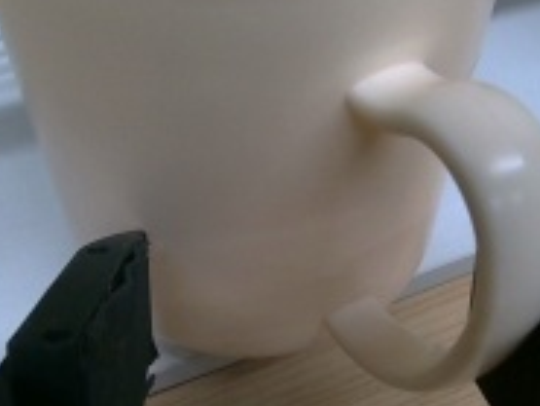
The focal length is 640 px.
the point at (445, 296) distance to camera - 0.17m.
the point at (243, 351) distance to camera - 0.13m.
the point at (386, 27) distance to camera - 0.07m.
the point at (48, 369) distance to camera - 0.07m.
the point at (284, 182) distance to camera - 0.10m.
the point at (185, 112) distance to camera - 0.09m.
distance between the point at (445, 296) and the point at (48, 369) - 0.12m.
